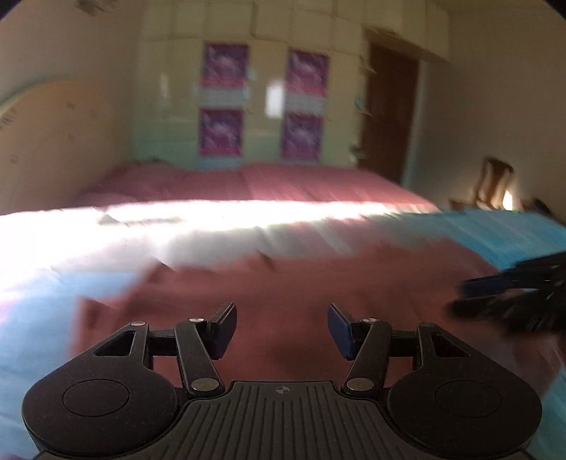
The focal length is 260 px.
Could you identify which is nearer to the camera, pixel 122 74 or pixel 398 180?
pixel 122 74

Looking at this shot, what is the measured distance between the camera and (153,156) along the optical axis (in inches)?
84.70

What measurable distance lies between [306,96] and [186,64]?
1.193 m

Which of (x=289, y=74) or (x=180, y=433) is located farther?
(x=289, y=74)

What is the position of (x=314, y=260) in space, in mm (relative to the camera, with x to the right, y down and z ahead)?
(37, 19, 351)

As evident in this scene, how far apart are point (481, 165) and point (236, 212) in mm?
3112

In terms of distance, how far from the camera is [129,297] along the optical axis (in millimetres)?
239

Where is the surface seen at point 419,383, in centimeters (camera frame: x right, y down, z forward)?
(3.5, 3.6, 5.7)

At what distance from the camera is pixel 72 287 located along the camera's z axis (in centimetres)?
23.6

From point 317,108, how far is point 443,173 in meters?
1.891

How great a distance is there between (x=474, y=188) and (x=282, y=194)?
2.517 m

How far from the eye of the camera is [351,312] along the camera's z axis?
10.45 inches

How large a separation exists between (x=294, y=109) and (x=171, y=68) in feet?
4.124

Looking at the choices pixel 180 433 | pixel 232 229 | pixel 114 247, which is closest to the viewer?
pixel 180 433

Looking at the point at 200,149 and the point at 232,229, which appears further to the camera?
the point at 200,149

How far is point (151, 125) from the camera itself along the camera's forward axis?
2.015 metres

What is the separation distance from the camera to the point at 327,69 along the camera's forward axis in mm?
2182

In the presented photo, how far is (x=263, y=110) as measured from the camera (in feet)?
7.410

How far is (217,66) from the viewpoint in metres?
1.923

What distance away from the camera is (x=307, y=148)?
256.1 centimetres

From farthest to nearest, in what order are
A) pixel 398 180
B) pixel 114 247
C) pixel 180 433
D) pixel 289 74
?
pixel 398 180 → pixel 289 74 → pixel 114 247 → pixel 180 433

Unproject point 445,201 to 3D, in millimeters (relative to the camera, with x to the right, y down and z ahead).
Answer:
(2076, -573, 2970)

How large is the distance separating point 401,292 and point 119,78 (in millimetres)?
2216
